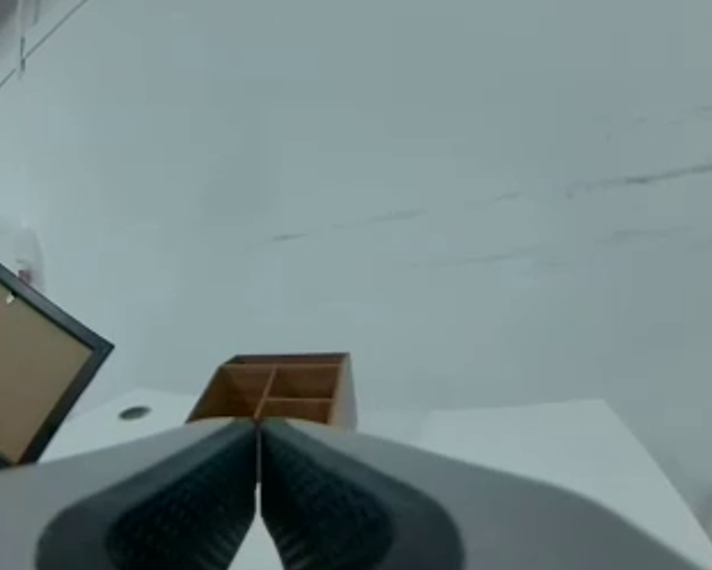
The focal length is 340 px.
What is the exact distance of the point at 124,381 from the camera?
97.8 centimetres

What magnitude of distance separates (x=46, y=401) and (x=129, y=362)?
38.97 inches

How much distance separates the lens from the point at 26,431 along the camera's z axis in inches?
5.52

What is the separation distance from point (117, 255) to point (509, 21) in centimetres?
122.1

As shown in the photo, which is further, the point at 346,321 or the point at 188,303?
the point at 188,303

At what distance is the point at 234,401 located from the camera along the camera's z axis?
0.509 meters

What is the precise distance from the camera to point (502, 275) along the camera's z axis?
0.701 metres

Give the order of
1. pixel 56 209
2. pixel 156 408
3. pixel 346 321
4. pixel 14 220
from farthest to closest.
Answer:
pixel 14 220
pixel 56 209
pixel 346 321
pixel 156 408

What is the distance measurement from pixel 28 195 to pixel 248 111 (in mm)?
1162

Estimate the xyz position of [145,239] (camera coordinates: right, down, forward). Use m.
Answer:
(-0.612, -0.129, 0.881)

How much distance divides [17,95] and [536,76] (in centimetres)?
205.6

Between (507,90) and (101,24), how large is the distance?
53.17 inches

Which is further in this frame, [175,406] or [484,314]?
[484,314]

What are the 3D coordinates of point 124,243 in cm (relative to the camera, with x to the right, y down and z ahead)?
(-70.7, -12.0, 90.3)

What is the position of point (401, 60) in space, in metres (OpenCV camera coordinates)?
(0.122, -0.473, 0.676)

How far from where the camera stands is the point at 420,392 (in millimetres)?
768

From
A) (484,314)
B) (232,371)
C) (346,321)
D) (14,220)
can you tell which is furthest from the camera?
(14,220)

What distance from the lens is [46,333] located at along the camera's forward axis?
164mm

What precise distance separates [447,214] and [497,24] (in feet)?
1.377

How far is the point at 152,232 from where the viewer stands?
0.872 meters

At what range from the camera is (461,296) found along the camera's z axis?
2.376 feet

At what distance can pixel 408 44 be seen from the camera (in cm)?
66.8
